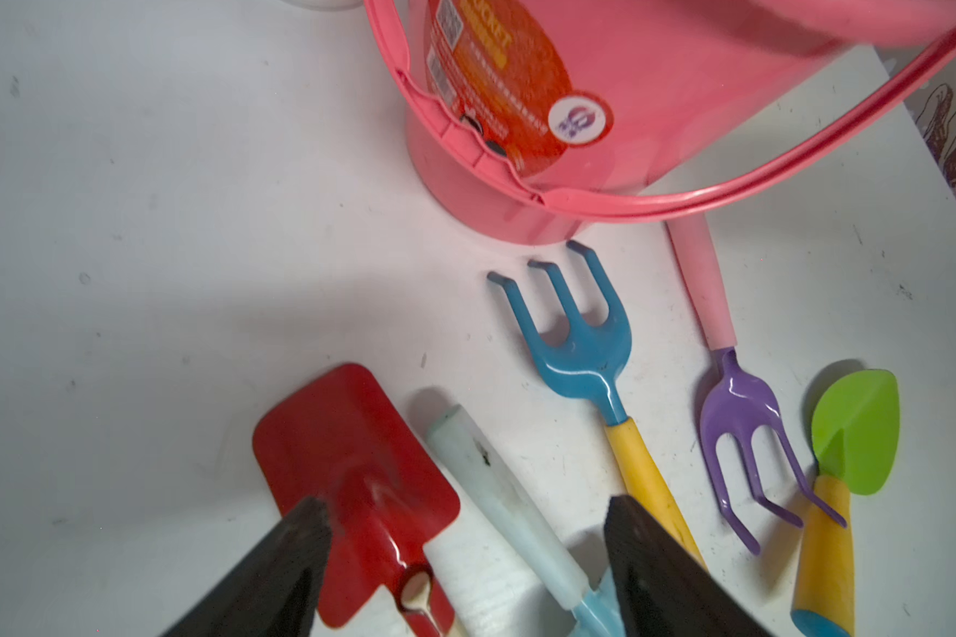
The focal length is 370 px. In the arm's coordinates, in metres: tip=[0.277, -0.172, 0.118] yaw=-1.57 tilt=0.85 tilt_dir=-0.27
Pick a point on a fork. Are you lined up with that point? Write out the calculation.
Fork: pixel (579, 368)
Where the gripper would land if it went straight down: (417, 480)
Error right in the picture: about 0.092 m
Error up in the picture: about 0.053 m
Picture right, in the arm's axes = (cos(yaw), sin(yaw)) = (cos(-1.57), sin(-1.57)) = (0.001, -1.000)
Picture up, in the arm's axes = (-sin(yaw), cos(yaw)) = (1.000, 0.001)
Move = error right * picture right + error up * picture up = 0.092 * (0.001, -1.000) + 0.053 * (1.000, 0.001) = (0.053, -0.092) m
Target = tip + move = (0.277, -0.172) + (0.053, -0.092) = (0.330, -0.264) m
Distance to move = sqrt(0.053^2 + (-0.092)^2) = 0.106 m
Lined up (within 0.02 m)? 0.106 >= 0.02, so no
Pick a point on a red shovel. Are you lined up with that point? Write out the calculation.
Red shovel: pixel (339, 450)
Where the gripper would land if it went straight down: (417, 480)
Error right in the picture: about -0.036 m
Error up in the picture: about 0.013 m
Picture right, in the arm's axes = (cos(yaw), sin(yaw)) = (cos(-1.57), sin(-1.57)) = (0.001, -1.000)
Picture up, in the arm's axes = (-sin(yaw), cos(yaw)) = (1.000, 0.001)
Move = error right * picture right + error up * picture up = -0.036 * (0.001, -1.000) + 0.013 * (1.000, 0.001) = (0.013, 0.036) m
Target = tip + move = (0.277, -0.172) + (0.013, 0.036) = (0.290, -0.136) m
Distance to move = sqrt(0.013^2 + 0.036^2) = 0.038 m
Lined up (within 0.02 m)? 0.038 >= 0.02, so no
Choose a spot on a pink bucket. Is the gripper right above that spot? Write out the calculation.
Pink bucket: pixel (568, 87)
Where the gripper would land if it went straight down: (417, 480)
Error right in the picture: about 0.031 m
Error up in the picture: about 0.124 m
Picture right, in the arm's axes = (cos(yaw), sin(yaw)) = (cos(-1.57), sin(-1.57)) = (0.001, -1.000)
Picture up, in the arm's axes = (-sin(yaw), cos(yaw)) = (1.000, 0.001)
Move = error right * picture right + error up * picture up = 0.031 * (0.001, -1.000) + 0.124 * (1.000, 0.001) = (0.124, -0.031) m
Target = tip + move = (0.277, -0.172) + (0.124, -0.031) = (0.401, -0.203) m
Distance to move = sqrt(0.124^2 + (-0.031)^2) = 0.128 m
Lined up (within 0.02 m)? 0.128 >= 0.02, so no
